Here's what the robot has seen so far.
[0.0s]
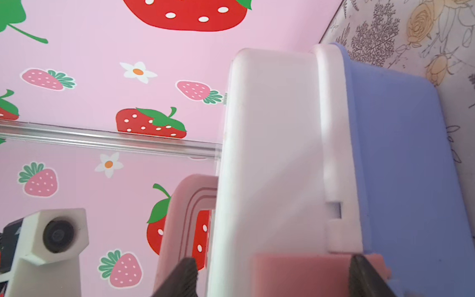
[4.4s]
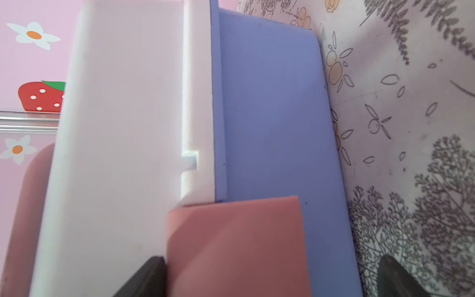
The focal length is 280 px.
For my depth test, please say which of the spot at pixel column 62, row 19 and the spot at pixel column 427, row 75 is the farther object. the spot at pixel column 62, row 19
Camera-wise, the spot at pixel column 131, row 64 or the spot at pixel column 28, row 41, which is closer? the spot at pixel column 131, row 64
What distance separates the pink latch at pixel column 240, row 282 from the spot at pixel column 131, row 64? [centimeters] 9.4 cm
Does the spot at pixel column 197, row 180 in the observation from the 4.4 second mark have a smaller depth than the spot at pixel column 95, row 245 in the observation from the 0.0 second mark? yes
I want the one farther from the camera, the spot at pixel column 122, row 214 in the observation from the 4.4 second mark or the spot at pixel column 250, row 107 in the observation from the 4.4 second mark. the spot at pixel column 250, row 107 in the observation from the 4.4 second mark
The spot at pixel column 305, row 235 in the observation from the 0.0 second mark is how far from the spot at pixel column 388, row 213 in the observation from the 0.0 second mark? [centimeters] 4.2 cm
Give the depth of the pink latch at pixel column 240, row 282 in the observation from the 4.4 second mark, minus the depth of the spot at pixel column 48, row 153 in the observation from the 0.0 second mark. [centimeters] -67.3 cm
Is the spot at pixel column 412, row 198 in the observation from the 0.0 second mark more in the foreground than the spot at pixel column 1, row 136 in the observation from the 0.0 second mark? yes
